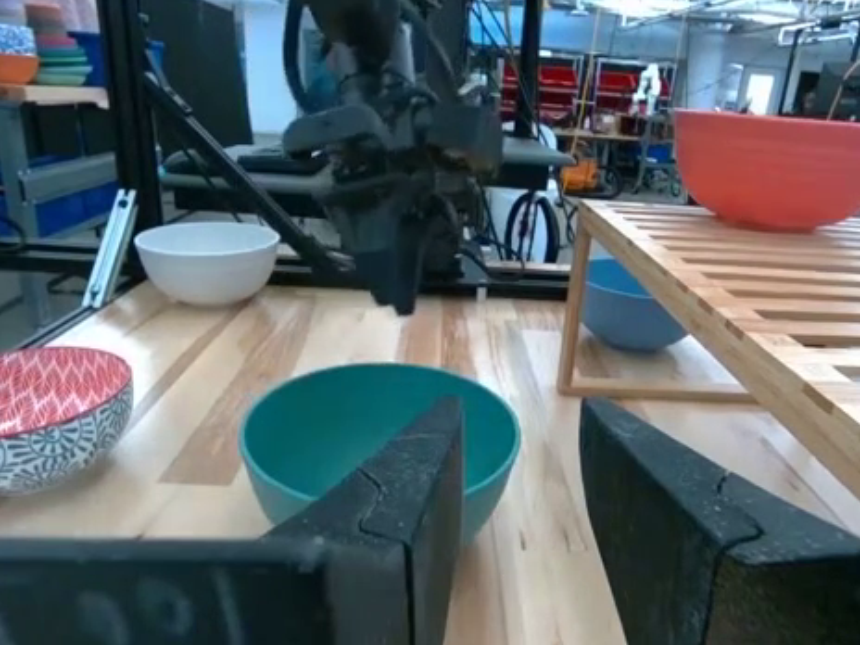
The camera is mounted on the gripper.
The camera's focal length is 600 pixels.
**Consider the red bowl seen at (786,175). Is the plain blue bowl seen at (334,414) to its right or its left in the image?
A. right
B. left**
B

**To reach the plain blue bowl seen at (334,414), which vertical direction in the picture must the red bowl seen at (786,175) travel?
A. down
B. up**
A

